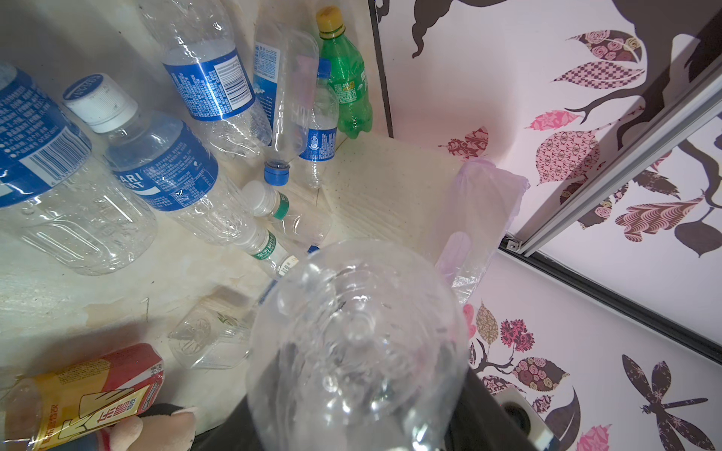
The z-distance from the camera to the spot at pixel 246,274 is 404 mm.
The spot at pixel 625,123 is at a depth of 363 mm.
The spot at pixel 308,84 lies at roughly 277 mm from the camera.
Relative to the camera, the spot at pixel 432,188 sits at a depth of 379 mm.
In this image, the depth of the spot at pixel 515,250 is roughly 755 mm.
